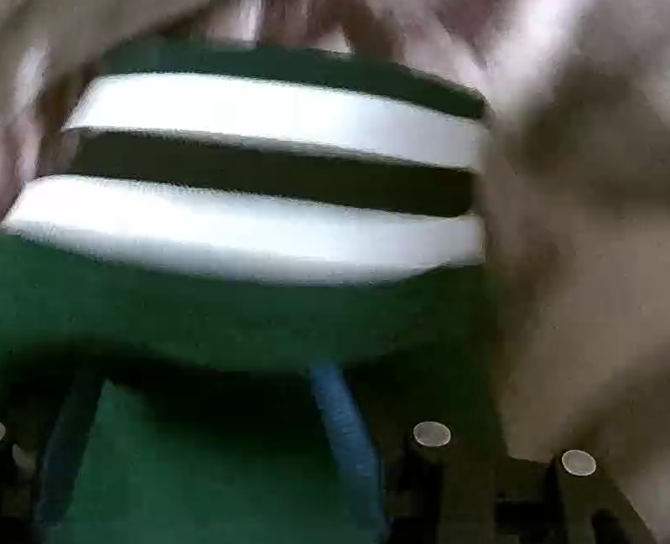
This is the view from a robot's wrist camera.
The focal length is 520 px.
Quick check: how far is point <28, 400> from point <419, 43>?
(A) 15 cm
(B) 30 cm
(A) 15 cm
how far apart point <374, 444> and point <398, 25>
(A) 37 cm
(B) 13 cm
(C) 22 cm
(B) 13 cm
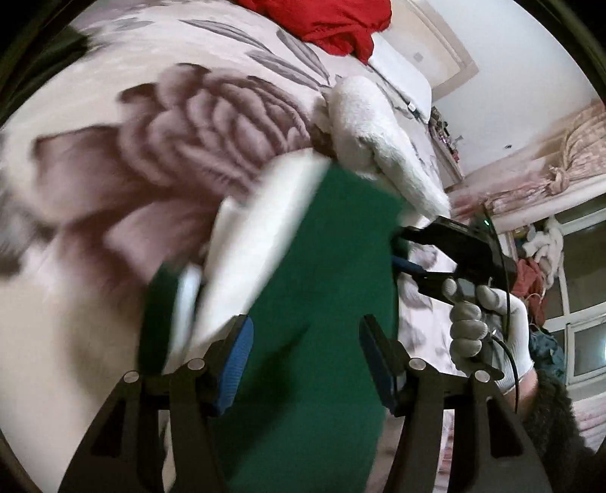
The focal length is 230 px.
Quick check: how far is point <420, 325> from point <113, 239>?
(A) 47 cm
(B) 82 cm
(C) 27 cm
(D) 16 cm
(A) 47 cm
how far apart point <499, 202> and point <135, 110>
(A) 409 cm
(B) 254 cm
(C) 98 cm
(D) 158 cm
(D) 158 cm
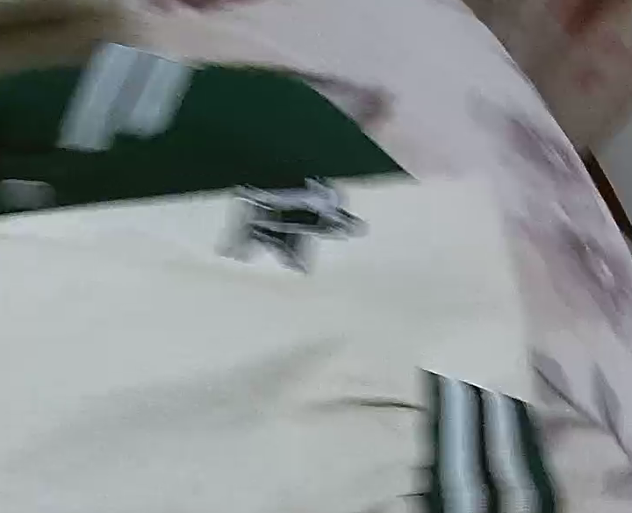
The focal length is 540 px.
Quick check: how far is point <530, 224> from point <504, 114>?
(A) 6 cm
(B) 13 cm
(B) 13 cm
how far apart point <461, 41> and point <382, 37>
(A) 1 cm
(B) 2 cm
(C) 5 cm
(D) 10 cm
(D) 10 cm
